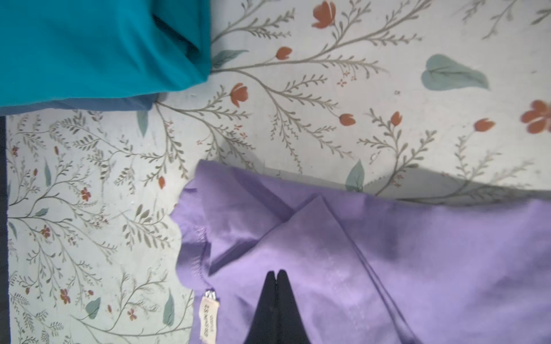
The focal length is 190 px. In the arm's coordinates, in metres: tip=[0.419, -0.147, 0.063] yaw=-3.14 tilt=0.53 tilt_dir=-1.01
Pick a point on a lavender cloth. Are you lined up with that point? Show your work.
Lavender cloth: at (400, 273)
Going straight down, the gripper lands at: (286, 258)
Gap right in the picture ≈ 0.063 m
Gap up in the picture ≈ -0.001 m
Picture right, in the arm's axes = (cos(yaw), sin(yaw)) = (cos(-3.14), sin(-3.14)) = (-1.000, -0.002)
Picture up, in the arm's axes = (-sin(yaw), cos(yaw)) = (0.002, -1.000)
Move = gap right × picture right + gap up × picture up = 0.063 × (-1.000, -0.002) + (-0.001) × (0.002, -1.000) = (-0.063, 0.001) m
Target = tip + move = (0.419, -0.147) + (-0.063, 0.001) = (0.356, -0.146) m
Length of the move = √((-0.063)² + 0.001²) = 0.063 m
Lined up (within 0.02 m)? 0.063 ≥ 0.02, so no
